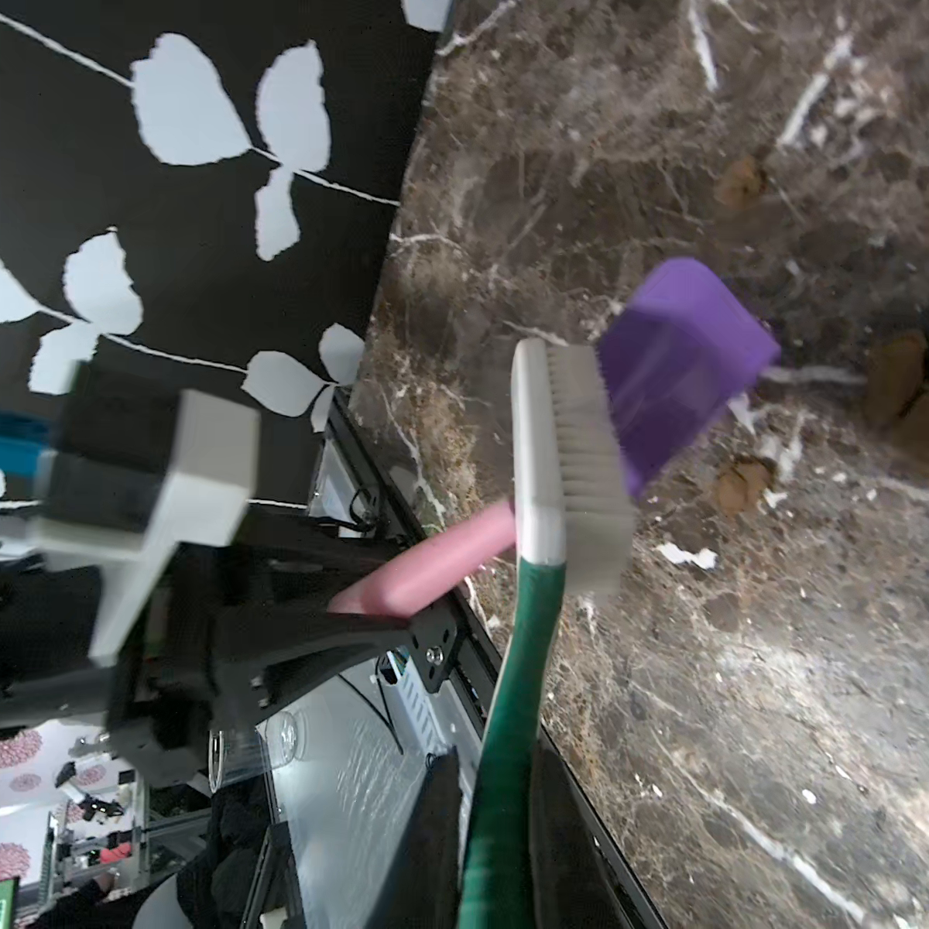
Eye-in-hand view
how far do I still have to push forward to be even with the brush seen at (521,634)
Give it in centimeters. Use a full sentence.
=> Ignoring sideways offset, the brush seen at (521,634) is ahead of the fingertips along the gripper's axis by 2.0 centimeters.
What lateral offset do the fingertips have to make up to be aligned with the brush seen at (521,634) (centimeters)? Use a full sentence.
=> Laterally, the brush seen at (521,634) lies away from the gripper tips by 0.6 centimeters to the right.
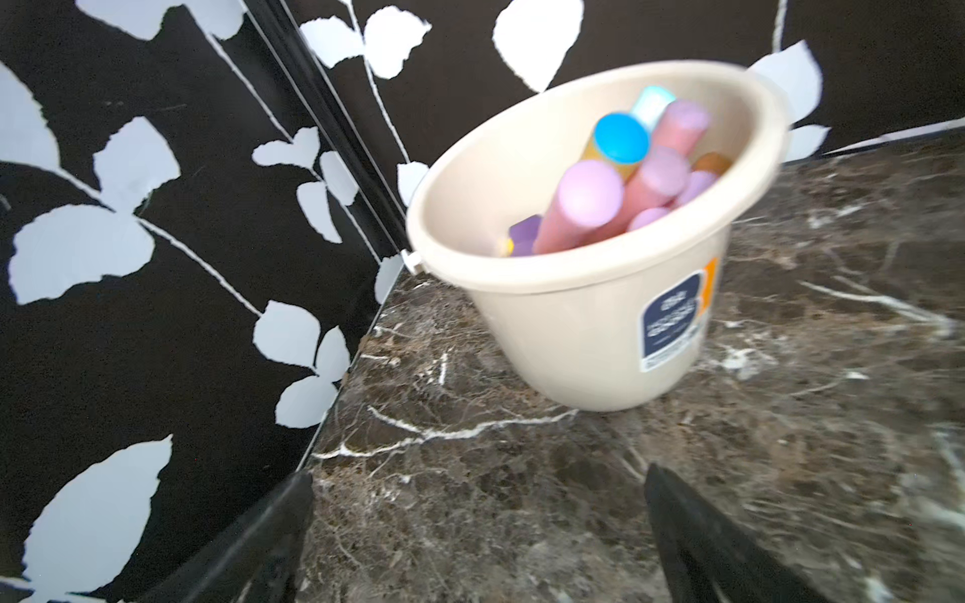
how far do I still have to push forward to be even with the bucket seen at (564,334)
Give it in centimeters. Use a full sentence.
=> Ignoring sideways offset, the bucket seen at (564,334) is ahead of the fingertips along the gripper's axis by 9.6 centimeters.
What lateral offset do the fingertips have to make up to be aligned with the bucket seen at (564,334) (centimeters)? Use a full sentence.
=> Laterally, the bucket seen at (564,334) lies away from the gripper tips by 5.1 centimeters to the right.
